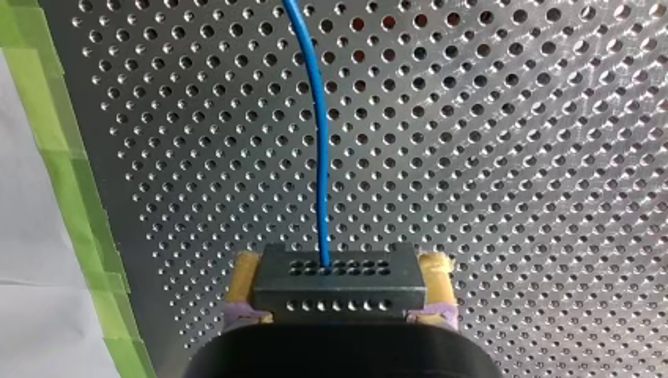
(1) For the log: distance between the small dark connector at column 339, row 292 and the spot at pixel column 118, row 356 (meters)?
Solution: about 0.495 m
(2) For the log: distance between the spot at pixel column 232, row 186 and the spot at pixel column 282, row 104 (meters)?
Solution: about 0.084 m
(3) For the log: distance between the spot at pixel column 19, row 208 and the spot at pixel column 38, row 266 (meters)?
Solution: about 0.068 m
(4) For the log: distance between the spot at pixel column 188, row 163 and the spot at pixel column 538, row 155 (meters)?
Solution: about 0.266 m
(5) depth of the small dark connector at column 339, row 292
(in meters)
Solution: about 0.109 m
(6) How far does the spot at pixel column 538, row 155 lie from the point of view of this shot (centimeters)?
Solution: about 34.2 cm
